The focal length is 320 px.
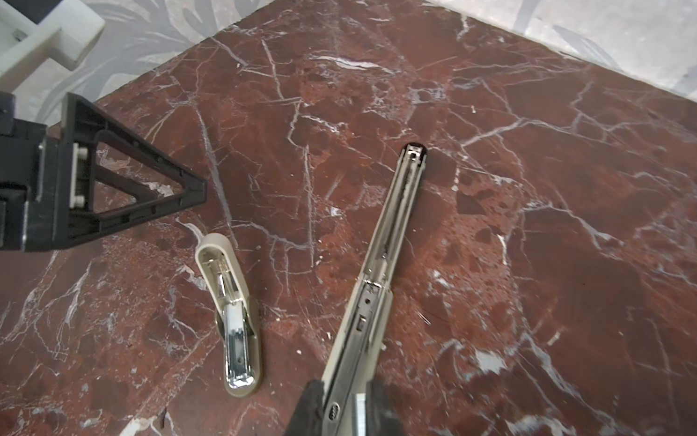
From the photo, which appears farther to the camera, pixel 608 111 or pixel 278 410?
pixel 608 111

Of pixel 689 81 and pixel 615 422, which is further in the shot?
pixel 689 81

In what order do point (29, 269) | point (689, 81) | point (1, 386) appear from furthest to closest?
point (689, 81) → point (29, 269) → point (1, 386)

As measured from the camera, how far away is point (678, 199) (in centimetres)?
29.6

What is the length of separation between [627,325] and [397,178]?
0.666 feet

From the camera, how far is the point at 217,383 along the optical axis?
0.240 m

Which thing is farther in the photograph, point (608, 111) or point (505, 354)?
point (608, 111)

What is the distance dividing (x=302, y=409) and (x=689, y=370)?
29.5 cm

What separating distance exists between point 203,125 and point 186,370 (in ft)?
0.880

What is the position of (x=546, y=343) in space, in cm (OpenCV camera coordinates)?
(14.7, 8.8, 24.1)

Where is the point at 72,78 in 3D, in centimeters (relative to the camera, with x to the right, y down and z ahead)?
(-40.7, -19.3, 45.0)

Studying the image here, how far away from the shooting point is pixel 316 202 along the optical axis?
1.044ft

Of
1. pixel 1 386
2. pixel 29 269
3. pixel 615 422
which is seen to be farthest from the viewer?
pixel 29 269

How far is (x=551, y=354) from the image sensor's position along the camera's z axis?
0.779 ft

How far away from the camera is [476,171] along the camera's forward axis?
0.326 meters

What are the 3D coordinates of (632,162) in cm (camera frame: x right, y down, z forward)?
(28.0, -5.2, 32.0)

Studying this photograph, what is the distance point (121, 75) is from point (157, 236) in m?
0.341

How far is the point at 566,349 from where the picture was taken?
23.8 centimetres

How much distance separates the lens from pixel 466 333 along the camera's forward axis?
248 millimetres

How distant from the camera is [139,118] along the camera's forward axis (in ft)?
1.323

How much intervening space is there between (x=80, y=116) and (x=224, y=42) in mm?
407

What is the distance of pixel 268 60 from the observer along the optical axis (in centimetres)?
44.9

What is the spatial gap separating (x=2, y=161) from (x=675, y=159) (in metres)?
0.508
